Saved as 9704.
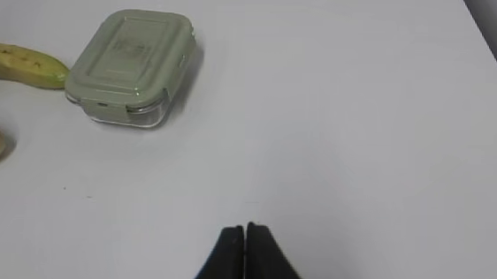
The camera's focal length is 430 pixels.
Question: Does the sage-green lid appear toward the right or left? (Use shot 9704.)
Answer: Left

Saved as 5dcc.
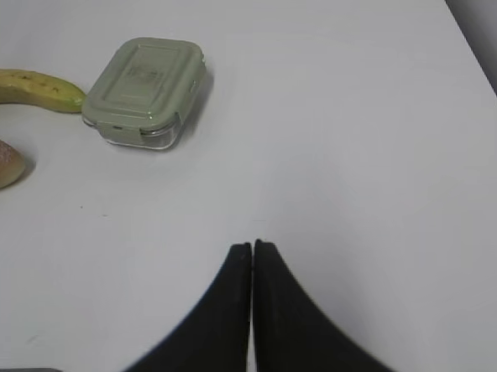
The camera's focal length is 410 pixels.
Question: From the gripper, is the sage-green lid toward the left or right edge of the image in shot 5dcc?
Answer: Left

